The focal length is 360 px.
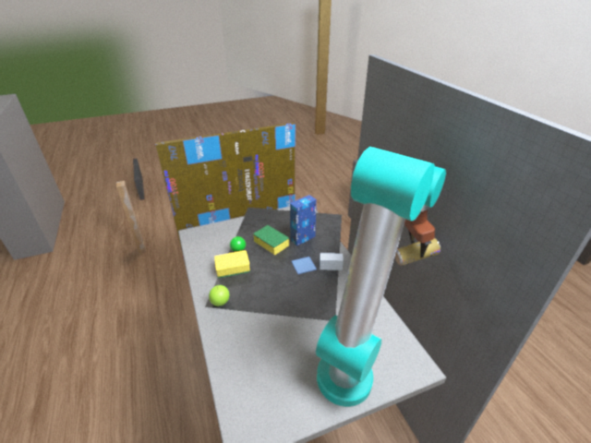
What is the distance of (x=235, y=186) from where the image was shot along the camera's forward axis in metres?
1.631

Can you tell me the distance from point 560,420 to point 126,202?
2.650 metres

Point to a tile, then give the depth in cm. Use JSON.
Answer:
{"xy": [304, 265], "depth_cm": 123.9}

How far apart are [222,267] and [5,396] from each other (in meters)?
1.486

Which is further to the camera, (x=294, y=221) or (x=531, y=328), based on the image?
(x=294, y=221)

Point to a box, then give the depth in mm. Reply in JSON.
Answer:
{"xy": [302, 220], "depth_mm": 1277}

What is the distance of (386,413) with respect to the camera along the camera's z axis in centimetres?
168.4

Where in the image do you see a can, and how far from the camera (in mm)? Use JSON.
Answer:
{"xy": [415, 252], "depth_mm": 1102}

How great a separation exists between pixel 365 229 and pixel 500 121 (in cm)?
47.6

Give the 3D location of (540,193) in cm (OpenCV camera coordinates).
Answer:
(54.7, -6.3, 80.4)

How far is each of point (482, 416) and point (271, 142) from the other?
5.206 feet

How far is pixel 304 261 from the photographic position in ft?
4.114

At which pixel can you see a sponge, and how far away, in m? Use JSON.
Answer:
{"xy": [271, 239], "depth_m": 1.299}

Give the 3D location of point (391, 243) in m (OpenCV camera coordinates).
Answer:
(0.177, 0.040, 0.668)

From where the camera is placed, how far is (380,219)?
64.8 cm

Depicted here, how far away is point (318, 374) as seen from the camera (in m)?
0.885

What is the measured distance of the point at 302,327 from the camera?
103.7cm

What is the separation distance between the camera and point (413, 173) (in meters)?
0.596

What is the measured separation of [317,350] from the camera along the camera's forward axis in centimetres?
81.4

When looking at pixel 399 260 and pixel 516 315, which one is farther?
pixel 399 260
